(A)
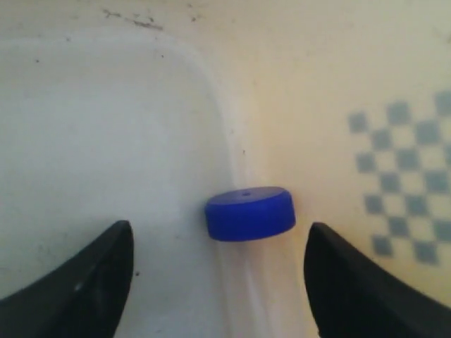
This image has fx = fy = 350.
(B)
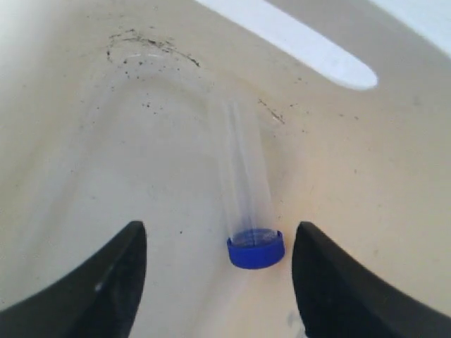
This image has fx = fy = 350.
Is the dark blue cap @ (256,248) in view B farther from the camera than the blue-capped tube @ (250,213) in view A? Yes.
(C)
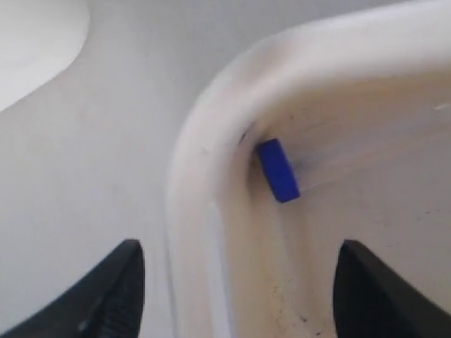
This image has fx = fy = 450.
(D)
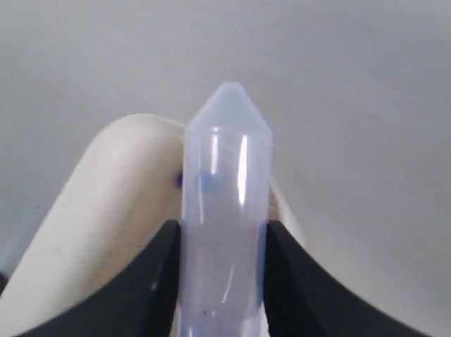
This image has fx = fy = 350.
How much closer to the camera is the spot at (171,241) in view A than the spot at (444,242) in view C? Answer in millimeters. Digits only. 114
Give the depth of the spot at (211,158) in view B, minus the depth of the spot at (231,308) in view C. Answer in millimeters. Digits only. -52
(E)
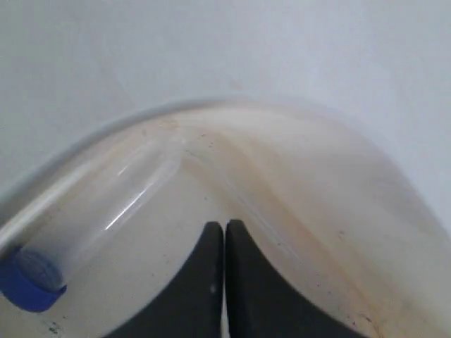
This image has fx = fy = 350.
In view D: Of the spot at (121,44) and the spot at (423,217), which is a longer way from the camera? spot at (121,44)
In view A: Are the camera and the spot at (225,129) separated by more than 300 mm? No.
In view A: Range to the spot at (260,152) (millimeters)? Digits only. 138
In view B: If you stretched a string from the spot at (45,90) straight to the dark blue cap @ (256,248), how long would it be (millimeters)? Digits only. 154
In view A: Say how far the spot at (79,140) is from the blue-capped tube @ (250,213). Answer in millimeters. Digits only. 63
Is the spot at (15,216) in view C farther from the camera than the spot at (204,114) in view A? Yes.
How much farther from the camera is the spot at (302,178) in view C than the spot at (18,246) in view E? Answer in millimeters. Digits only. 73
